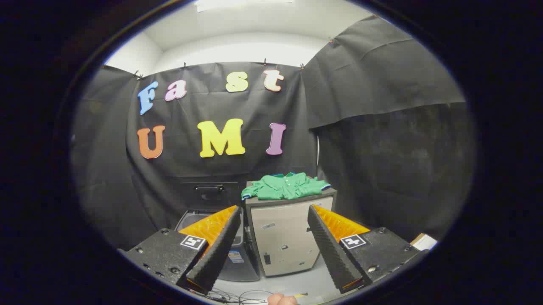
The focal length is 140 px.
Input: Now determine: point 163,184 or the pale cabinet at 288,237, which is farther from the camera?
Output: Point 163,184
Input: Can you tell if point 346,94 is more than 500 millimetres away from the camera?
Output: Yes
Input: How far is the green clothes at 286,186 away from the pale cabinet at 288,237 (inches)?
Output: 11.2 inches
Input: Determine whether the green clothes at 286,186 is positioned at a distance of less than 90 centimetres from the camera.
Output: Yes
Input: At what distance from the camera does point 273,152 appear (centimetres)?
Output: 111.9 centimetres
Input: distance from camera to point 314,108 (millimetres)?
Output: 1017 millimetres
